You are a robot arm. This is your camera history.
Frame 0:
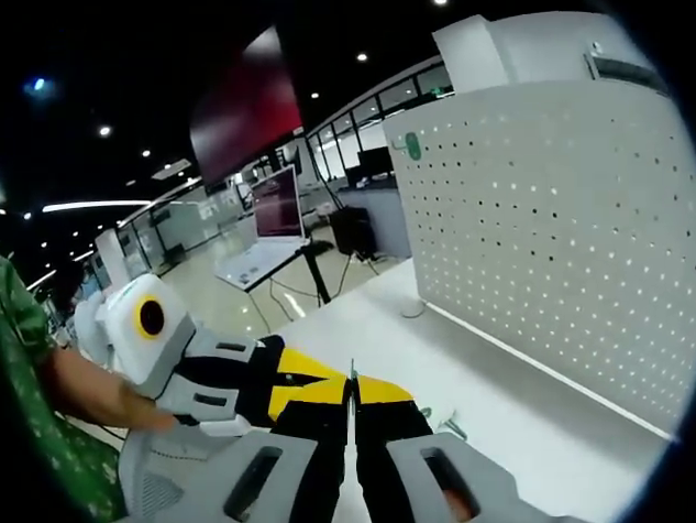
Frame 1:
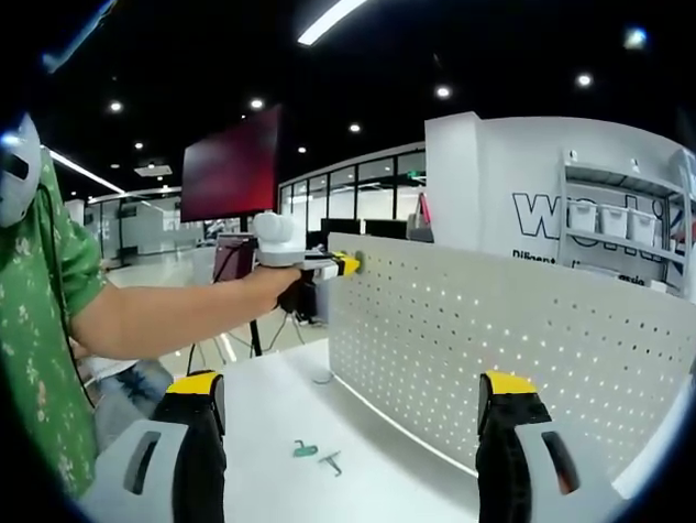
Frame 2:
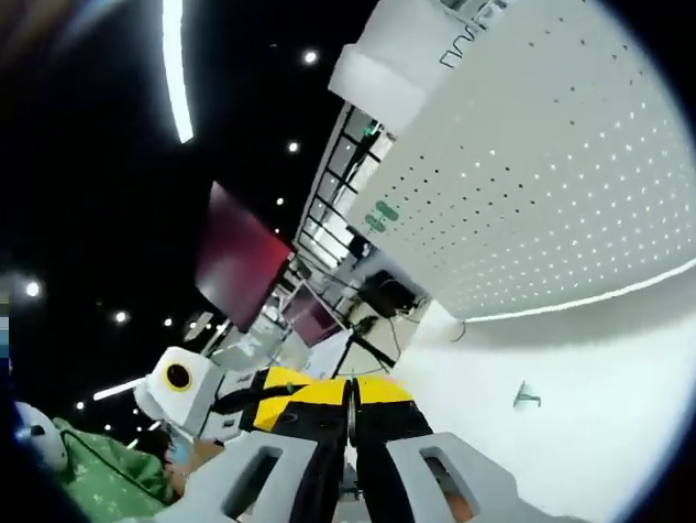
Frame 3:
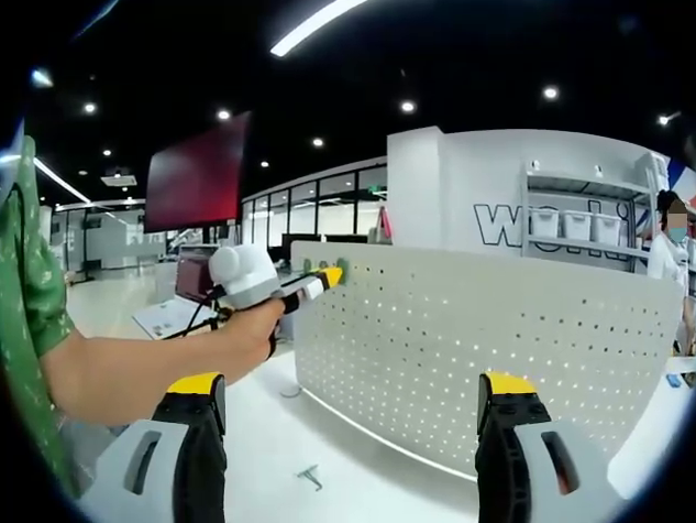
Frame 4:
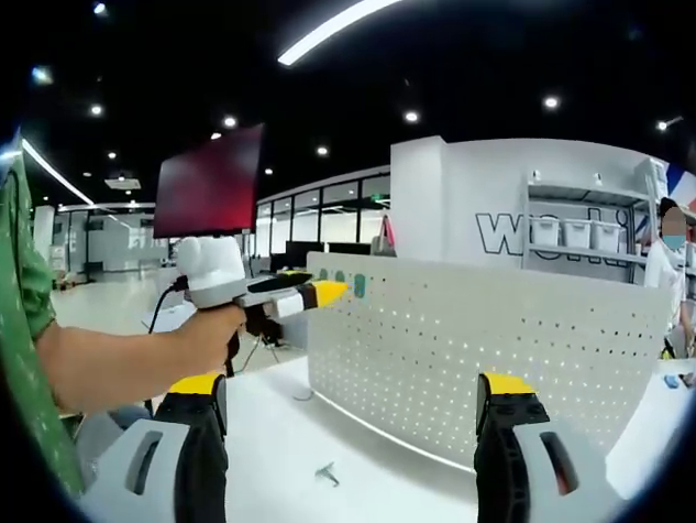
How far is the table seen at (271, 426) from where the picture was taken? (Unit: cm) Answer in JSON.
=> {"answer_cm": 39.2}
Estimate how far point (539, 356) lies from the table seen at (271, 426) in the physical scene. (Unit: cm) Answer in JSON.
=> {"answer_cm": 51.7}
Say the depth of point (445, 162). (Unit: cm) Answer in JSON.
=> {"answer_cm": 246.6}
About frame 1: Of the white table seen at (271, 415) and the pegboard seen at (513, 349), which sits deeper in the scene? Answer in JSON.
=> {"answer": "white table"}
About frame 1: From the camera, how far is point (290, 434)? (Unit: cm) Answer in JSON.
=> {"answer_cm": 35.6}
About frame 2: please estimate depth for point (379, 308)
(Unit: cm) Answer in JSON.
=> {"answer_cm": 289.2}
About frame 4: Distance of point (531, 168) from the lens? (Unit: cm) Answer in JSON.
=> {"answer_cm": 185.1}
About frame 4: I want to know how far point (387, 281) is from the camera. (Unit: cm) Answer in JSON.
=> {"answer_cm": 38.4}
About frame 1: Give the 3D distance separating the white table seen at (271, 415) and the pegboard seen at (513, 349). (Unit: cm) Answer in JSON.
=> {"answer_cm": 47.1}
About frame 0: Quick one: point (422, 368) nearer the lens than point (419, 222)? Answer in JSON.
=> {"answer": true}
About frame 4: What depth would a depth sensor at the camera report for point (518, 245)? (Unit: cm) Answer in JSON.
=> {"answer_cm": 203.8}
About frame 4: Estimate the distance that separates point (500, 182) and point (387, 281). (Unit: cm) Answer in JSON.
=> {"answer_cm": 260.9}
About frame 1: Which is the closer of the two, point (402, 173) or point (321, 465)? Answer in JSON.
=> {"answer": "point (321, 465)"}
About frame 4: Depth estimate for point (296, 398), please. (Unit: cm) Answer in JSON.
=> {"answer_cm": 51.3}
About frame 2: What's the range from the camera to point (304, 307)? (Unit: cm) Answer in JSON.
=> {"answer_cm": 87.5}
